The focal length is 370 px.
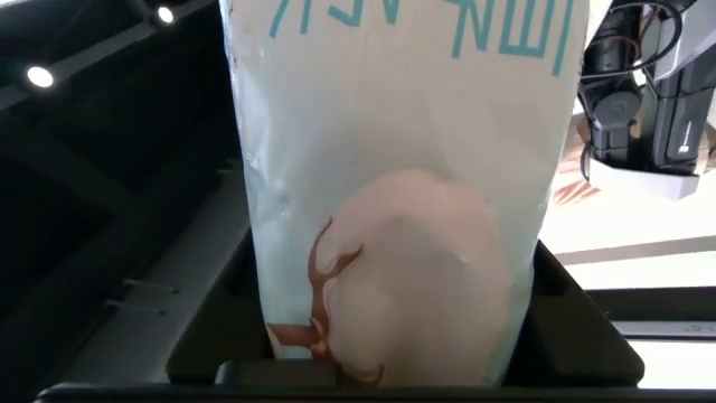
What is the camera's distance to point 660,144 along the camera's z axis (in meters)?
0.479

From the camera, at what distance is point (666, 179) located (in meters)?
0.508

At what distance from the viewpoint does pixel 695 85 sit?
421mm
